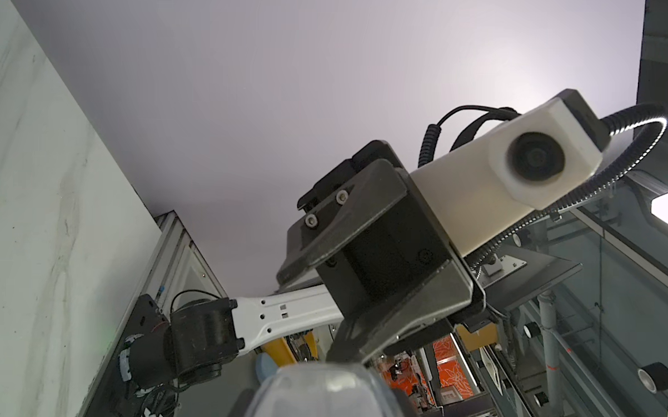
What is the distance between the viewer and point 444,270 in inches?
7.18

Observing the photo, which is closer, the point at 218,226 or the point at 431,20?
the point at 431,20

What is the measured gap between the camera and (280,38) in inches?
24.37

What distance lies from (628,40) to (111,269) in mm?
942

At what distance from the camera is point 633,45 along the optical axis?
698 mm

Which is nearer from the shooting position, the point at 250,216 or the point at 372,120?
the point at 372,120

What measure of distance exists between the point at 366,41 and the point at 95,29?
435 millimetres

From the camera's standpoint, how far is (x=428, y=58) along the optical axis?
666 millimetres

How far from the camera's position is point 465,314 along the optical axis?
199 mm

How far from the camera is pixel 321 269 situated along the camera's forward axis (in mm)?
212

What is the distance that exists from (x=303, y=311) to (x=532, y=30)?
1.968 ft

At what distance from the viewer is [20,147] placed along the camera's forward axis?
1.409 ft

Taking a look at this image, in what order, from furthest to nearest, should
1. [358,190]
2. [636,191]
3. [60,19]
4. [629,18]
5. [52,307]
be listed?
1. [636,191]
2. [629,18]
3. [60,19]
4. [52,307]
5. [358,190]

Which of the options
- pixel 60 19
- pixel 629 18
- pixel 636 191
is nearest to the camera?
pixel 60 19

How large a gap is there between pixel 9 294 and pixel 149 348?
0.500 feet

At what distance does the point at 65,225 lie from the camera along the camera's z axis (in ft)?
1.51

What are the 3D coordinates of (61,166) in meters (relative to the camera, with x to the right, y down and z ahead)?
(-0.358, -0.052, 0.483)

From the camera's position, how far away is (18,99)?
1.471 feet

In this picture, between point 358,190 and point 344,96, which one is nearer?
point 358,190

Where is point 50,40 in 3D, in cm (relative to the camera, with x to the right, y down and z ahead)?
(-44.5, -24.8, 57.2)

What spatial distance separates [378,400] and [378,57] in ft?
2.12

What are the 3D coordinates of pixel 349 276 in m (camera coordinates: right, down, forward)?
(0.008, 0.035, 0.209)
